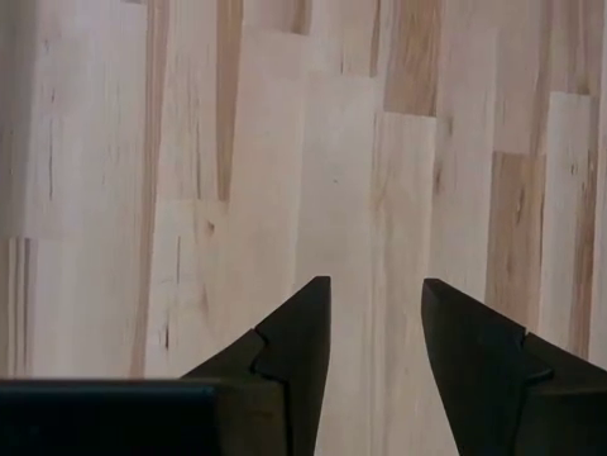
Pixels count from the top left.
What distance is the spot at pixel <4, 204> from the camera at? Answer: Approximately 25.6 cm.
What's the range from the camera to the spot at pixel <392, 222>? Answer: The camera is 27.5 cm from the spot at pixel <392, 222>.
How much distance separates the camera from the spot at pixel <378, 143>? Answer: 27.5 cm from the camera.
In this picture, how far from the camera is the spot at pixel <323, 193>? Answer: About 27.2 cm.
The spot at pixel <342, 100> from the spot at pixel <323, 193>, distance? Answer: Roughly 6.4 cm.
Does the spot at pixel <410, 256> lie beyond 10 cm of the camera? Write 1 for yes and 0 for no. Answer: 1
